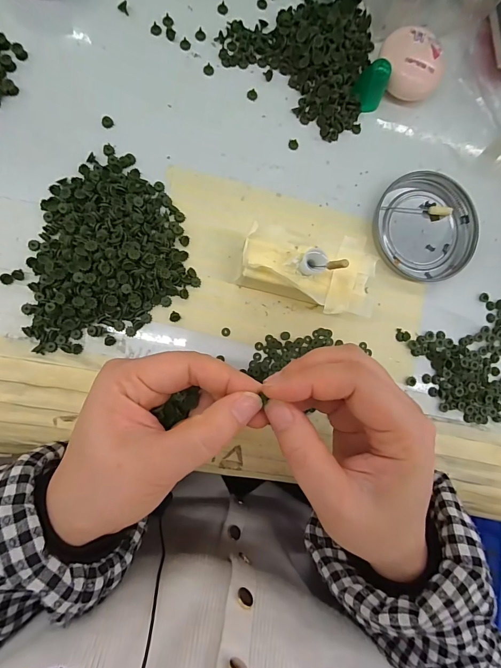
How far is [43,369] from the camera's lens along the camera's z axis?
0.720 feet

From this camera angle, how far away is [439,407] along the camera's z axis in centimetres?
25.9

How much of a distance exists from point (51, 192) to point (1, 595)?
9.16 inches

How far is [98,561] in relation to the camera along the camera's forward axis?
0.594 ft

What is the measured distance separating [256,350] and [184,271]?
0.073m

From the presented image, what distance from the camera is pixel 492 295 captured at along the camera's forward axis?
10.55 inches

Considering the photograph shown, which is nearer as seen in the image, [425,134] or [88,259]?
[88,259]

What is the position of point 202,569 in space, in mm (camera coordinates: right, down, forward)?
(-30, 147, 217)

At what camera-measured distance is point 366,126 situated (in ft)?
0.854

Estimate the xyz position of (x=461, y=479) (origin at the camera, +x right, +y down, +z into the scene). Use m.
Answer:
(0.155, 0.107, 0.256)

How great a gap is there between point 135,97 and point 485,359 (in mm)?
316

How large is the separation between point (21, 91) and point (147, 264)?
0.141m

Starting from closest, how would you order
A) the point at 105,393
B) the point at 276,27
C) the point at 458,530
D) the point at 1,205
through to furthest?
the point at 105,393
the point at 458,530
the point at 1,205
the point at 276,27

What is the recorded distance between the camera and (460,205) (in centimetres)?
26.6

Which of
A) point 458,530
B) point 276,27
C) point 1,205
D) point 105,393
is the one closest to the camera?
point 105,393

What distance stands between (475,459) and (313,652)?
169 mm

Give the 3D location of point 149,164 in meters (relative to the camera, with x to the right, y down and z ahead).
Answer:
(-0.069, -0.115, 0.236)

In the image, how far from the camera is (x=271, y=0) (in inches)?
9.96

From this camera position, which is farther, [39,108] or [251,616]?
[39,108]

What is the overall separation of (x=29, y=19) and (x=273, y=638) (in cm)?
40.8

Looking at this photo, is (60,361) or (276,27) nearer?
(60,361)

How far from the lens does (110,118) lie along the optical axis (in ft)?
0.763

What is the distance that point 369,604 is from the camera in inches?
7.29
